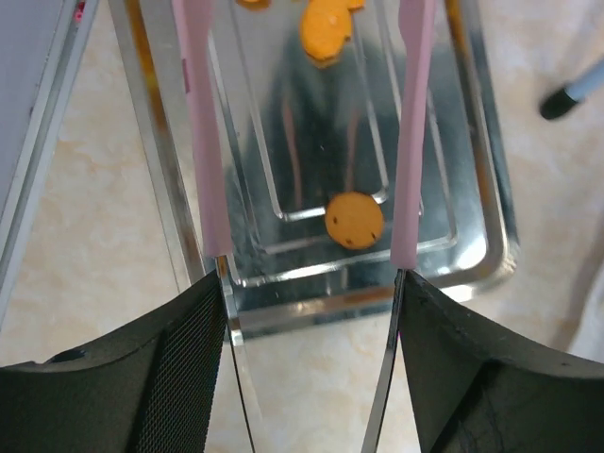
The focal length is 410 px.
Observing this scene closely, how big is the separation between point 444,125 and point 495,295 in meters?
0.137

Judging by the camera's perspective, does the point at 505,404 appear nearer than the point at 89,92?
Yes

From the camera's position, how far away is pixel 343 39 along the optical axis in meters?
0.287

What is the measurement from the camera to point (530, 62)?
0.962 feet

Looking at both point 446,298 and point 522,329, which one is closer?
point 446,298

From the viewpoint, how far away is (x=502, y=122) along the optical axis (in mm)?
299

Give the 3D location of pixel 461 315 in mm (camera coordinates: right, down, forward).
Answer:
(39, 22, 100)

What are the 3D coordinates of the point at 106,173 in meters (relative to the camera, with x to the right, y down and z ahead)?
(-0.154, -0.042, 0.323)

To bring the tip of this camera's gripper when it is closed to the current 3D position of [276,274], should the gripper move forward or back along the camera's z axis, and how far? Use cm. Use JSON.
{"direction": "forward", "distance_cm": 17.2}

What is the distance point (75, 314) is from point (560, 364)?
357mm

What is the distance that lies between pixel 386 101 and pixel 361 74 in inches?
1.07

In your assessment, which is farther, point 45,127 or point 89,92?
point 45,127

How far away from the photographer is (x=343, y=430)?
1.084 feet

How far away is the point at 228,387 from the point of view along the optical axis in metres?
0.333

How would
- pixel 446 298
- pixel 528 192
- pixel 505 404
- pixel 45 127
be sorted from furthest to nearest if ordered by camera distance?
pixel 45 127 → pixel 528 192 → pixel 446 298 → pixel 505 404

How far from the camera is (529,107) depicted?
296 millimetres

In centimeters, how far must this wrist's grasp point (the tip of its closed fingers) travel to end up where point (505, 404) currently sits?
8.8

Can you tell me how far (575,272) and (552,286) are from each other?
0.066 ft

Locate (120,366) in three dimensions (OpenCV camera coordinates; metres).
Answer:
(-0.029, 0.022, 0.066)

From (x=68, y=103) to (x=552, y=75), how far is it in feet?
1.208

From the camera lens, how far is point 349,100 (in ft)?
0.999

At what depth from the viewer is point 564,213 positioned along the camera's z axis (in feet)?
0.990

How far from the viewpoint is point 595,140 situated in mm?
295

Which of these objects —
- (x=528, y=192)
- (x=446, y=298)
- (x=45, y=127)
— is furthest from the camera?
(x=45, y=127)

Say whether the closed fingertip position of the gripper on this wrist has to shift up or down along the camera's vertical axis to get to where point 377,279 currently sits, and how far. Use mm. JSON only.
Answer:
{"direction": "down", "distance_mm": 22}

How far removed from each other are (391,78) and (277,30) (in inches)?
3.61

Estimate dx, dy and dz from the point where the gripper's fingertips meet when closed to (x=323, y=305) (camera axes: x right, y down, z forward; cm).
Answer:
(1.3, 4.2, 17.0)
